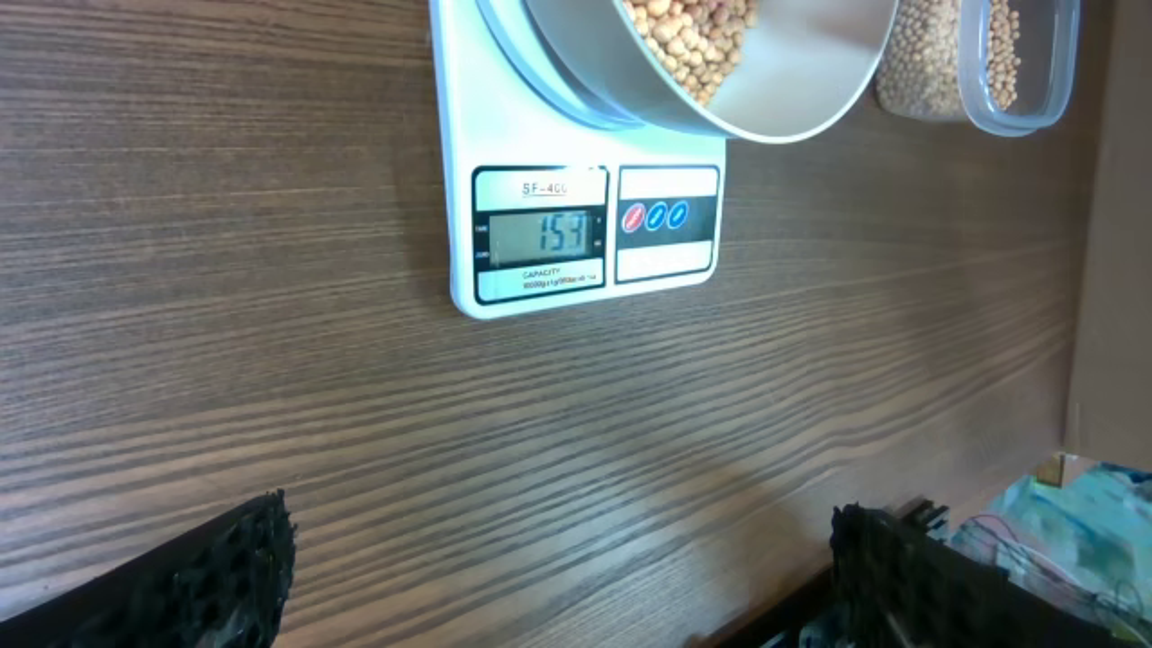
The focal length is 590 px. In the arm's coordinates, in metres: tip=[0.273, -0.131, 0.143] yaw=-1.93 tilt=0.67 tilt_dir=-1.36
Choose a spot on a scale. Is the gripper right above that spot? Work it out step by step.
Scale: pixel (585, 189)
Spot straight below the gripper: (346, 373)
Offset right in the picture: about 0.097 m
Offset up in the picture: about 0.075 m
Picture right, in the arm's axes = (cos(yaw), sin(yaw)) = (cos(-1.93), sin(-1.93)) = (-0.352, -0.936)
Picture up, in the arm's axes = (-sin(yaw), cos(yaw)) = (0.936, -0.352)
Move = offset right * picture right + offset up * picture up = 0.097 * (-0.352, -0.936) + 0.075 * (0.936, -0.352) = (0.036, -0.117) m
Target = tip + move = (0.273, -0.131) + (0.036, -0.117) = (0.309, -0.248) m
Distance to move = sqrt(0.036^2 + (-0.117)^2) = 0.122 m
Lined up (within 0.02 m)? 0.122 >= 0.02, so no
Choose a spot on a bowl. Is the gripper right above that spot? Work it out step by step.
Bowl: pixel (814, 44)
Spot straight below the gripper: (346, 373)
Offset right in the picture: about 0.173 m
Offset up in the picture: about 0.137 m
Picture right, in the arm's axes = (cos(yaw), sin(yaw)) = (cos(-1.93), sin(-1.93)) = (-0.352, -0.936)
Picture up, in the arm's axes = (-sin(yaw), cos(yaw)) = (0.936, -0.352)
Move = offset right * picture right + offset up * picture up = 0.173 * (-0.352, -0.936) + 0.137 * (0.936, -0.352) = (0.067, -0.210) m
Target = tip + move = (0.273, -0.131) + (0.067, -0.210) = (0.340, -0.341) m
Distance to move = sqrt(0.067^2 + (-0.210)^2) = 0.220 m
Lined up (within 0.02 m)? 0.220 >= 0.02, so no
